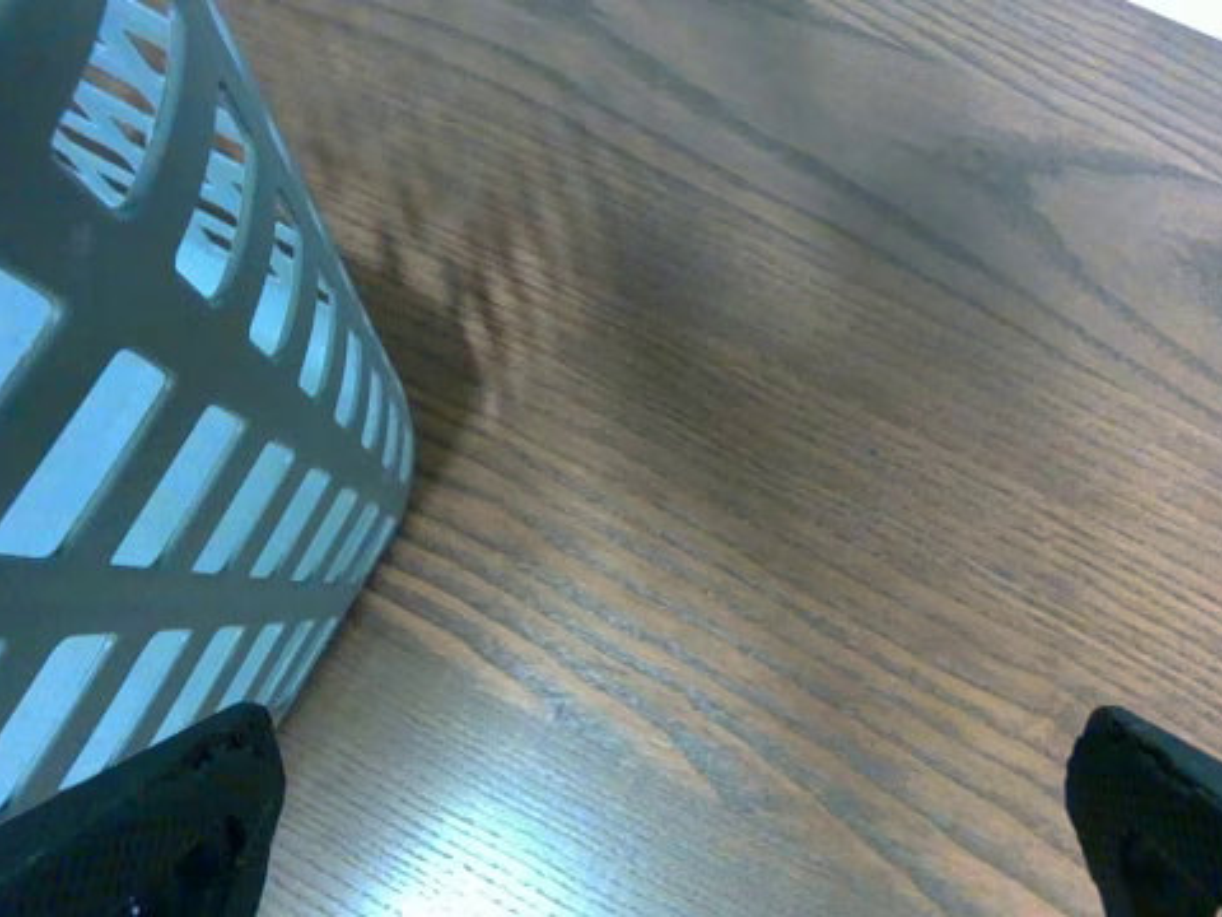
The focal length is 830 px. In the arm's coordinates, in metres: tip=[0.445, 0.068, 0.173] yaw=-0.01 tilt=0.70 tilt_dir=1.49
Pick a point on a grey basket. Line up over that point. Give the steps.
Grey basket: pixel (133, 424)
Where the gripper would land: (637, 698)
Error right in the picture ≈ -0.064 m
Error up in the picture ≈ 0.037 m
Picture right, in the arm's axes = (cos(yaw), sin(yaw)) = (cos(-0.01), sin(-0.01)) = (1.000, -0.010)
Picture up, in the arm's axes = (-sin(yaw), cos(yaw)) = (0.010, 1.000)
Move = error right × picture right + error up × picture up = -0.064 × (1.000, -0.010) + 0.037 × (0.010, 1.000) = (-0.064, 0.038) m
Target = tip + move = (0.445, 0.068) + (-0.064, 0.038) = (0.381, 0.106) m
Length of the move = √((-0.064)² + 0.038²) = 0.074 m
Lined up to begin with (within 0.02 m)? 0.074 ≥ 0.02, so no
